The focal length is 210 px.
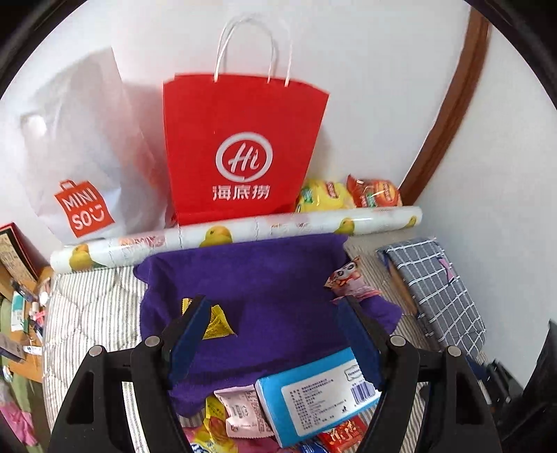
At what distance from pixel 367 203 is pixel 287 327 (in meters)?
0.378

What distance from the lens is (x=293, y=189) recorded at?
0.374 meters

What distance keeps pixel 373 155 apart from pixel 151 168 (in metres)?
0.528

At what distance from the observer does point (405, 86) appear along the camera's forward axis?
34.1 centimetres

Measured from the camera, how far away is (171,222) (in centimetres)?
37.6

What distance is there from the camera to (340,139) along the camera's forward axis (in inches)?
17.44

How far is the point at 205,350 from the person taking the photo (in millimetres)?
249

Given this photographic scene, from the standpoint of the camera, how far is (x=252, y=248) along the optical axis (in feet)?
1.153

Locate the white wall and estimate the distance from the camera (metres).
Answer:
(366, 87), 0.340 metres

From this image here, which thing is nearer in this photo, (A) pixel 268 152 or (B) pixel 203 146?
(B) pixel 203 146

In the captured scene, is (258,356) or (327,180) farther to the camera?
(327,180)

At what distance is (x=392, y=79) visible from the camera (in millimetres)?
324

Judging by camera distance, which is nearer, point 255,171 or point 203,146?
point 203,146

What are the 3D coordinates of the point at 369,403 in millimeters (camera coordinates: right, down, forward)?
(114, 193, 184)

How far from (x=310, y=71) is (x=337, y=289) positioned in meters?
0.390

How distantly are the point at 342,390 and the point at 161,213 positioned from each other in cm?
38.6

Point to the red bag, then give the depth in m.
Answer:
[240,146], 0.279 m

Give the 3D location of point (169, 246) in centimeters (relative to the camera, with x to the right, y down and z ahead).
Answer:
(-16.1, 0.7, 30.0)

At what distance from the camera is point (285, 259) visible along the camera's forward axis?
373 mm
